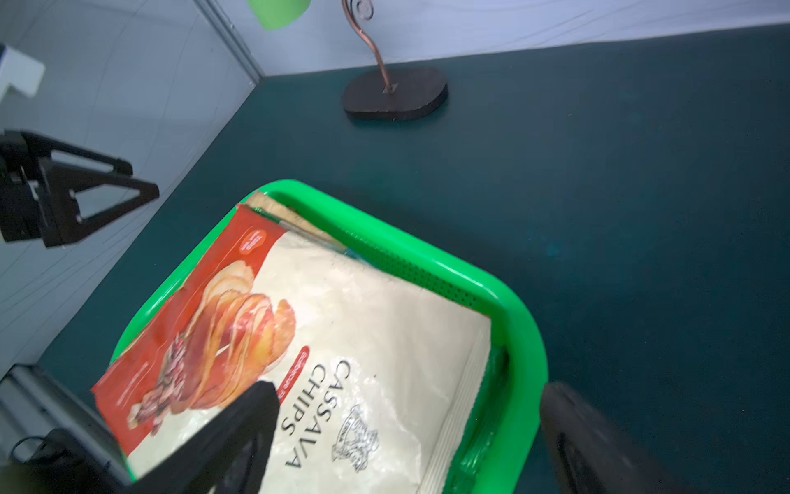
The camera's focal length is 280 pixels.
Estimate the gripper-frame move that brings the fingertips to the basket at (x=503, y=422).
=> 6.5 cm right, 9.6 cm down, 5.2 cm forward.
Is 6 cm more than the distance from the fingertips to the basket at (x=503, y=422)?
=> No.
